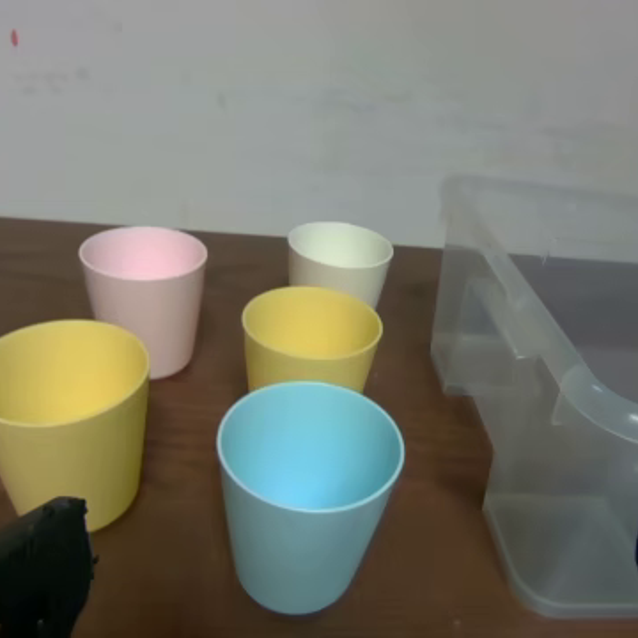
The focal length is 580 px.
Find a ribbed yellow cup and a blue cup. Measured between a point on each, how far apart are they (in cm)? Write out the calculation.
Ribbed yellow cup: pixel (55, 380), depth ≈ 29.1 cm
Blue cup: pixel (307, 443), depth ≈ 27.7 cm
Gap across the image ≈ 13.2 cm
Depth gap = 29.1 − 27.7 = 1.4 cm
Distance = √(gap across the image² + depth gap²) = √(13.2² + 1.4²) = 13.3 cm
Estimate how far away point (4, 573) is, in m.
0.073
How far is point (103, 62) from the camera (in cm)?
50.4
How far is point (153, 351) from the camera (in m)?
0.368
